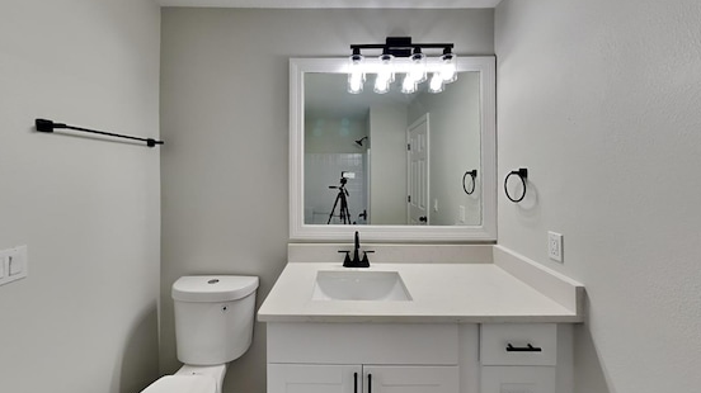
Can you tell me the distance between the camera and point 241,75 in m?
1.91

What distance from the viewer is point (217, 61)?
1903mm

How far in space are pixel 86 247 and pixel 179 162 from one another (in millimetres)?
683

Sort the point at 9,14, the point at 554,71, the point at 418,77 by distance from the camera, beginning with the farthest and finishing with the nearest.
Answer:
the point at 418,77, the point at 554,71, the point at 9,14

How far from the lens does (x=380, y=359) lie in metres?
1.21

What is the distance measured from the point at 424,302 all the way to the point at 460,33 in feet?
4.86

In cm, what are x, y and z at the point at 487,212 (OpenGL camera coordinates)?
(76, -9, -192)

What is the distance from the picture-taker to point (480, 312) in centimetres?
123

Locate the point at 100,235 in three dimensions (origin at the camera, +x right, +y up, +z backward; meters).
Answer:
(-1.07, -0.17, -1.44)

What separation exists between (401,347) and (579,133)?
0.97m

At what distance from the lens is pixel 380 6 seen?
1.89m

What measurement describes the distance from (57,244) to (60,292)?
179 mm

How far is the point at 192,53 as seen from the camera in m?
1.90

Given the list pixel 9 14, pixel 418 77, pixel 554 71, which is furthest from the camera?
pixel 418 77

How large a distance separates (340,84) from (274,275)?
1.14 meters

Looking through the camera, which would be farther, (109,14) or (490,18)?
(490,18)

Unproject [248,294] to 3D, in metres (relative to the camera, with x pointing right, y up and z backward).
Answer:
(-0.54, -0.52, -1.77)

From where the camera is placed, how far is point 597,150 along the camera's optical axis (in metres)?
1.12

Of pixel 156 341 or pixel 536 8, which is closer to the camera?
pixel 536 8

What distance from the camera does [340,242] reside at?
1933 millimetres

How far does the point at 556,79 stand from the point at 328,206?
3.96 feet

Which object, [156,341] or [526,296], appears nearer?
[526,296]

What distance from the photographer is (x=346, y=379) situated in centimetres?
121
